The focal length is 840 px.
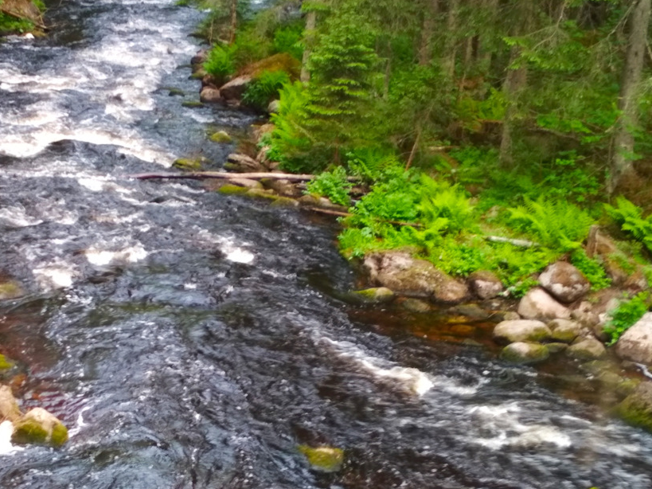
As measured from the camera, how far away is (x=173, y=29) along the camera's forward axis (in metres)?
35.1

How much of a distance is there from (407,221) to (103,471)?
10.2m

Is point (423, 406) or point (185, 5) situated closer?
point (423, 406)

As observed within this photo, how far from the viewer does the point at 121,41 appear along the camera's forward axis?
1262 inches

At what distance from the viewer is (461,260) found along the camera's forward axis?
16776 millimetres

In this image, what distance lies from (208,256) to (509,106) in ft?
26.6

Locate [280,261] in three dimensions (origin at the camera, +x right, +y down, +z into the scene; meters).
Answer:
(-0.92, 0.37, 16.52)

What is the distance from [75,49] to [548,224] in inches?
769

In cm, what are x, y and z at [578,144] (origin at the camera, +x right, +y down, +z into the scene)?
(566, -217, 2025)

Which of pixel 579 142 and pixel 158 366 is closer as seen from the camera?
pixel 158 366

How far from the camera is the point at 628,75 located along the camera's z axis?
16734mm

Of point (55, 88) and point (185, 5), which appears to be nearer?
point (55, 88)

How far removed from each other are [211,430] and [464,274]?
762 cm

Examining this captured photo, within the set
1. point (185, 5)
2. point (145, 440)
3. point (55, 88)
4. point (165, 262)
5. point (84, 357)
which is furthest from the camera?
point (185, 5)

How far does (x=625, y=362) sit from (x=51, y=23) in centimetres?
2709

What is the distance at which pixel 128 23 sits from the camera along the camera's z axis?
1376 inches

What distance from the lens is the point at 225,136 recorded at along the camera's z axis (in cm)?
2347

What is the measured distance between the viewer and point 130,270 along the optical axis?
14874mm

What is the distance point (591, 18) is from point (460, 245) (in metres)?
11.3

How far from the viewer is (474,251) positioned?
55.8 feet

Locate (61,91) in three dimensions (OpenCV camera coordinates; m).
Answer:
(-7.86, -4.46, 24.98)

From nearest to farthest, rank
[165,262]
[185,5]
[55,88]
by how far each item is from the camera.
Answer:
[165,262]
[55,88]
[185,5]

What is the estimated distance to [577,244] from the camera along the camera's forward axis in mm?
16679
